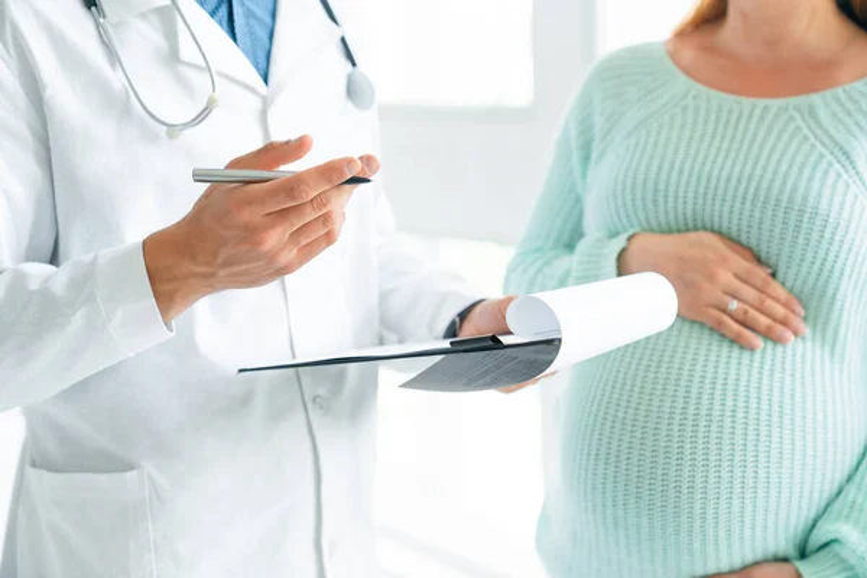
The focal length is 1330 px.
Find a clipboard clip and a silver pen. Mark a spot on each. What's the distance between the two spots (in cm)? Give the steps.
Clipboard clip: pixel (476, 341), depth ≈ 110.4 cm
Silver pen: pixel (255, 177), depth ≈ 102.3 cm
Gap in the image plane ≈ 21.6 cm
Depth gap = 110.4 − 102.3 = 8.1 cm
Straight-line distance = √(gap in the image plane² + depth gap²) = √(21.6² + 8.1²) = 23.1 cm
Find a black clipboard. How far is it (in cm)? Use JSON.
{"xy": [418, 353], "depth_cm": 106.8}
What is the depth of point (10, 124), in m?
1.11
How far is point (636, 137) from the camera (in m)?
1.53
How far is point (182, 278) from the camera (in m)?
1.07
